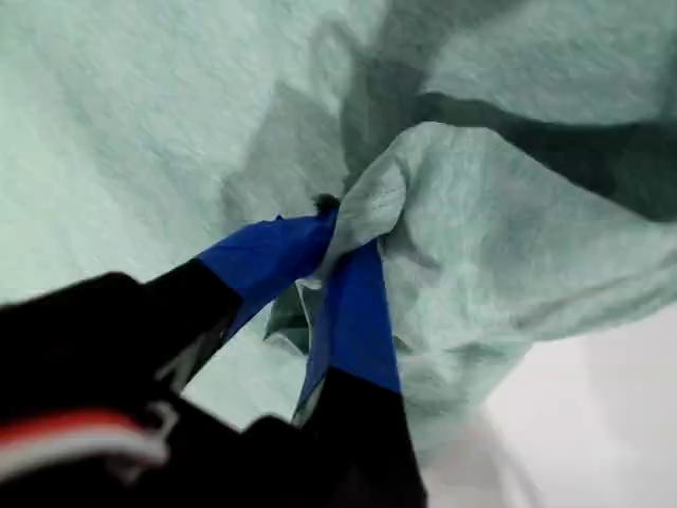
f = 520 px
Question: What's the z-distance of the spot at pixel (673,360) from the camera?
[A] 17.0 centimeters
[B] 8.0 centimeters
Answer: [A]

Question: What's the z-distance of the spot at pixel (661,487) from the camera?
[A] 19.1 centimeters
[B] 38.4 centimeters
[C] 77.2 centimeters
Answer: [A]

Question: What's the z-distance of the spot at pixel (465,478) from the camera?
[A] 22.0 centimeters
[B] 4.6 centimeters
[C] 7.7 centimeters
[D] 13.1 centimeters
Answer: [A]

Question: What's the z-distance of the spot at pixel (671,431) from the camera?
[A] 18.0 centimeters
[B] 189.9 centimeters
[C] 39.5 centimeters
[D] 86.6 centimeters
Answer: [A]

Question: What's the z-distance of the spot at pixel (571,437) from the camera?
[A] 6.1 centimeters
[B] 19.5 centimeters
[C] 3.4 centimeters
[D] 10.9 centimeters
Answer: [B]

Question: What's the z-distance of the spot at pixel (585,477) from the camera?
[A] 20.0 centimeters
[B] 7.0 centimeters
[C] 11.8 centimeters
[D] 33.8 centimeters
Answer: [A]

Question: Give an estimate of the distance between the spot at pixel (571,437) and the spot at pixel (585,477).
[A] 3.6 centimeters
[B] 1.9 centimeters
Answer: [B]

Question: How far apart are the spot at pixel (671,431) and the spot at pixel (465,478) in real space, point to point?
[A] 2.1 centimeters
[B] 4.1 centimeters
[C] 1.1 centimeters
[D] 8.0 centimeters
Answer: [D]

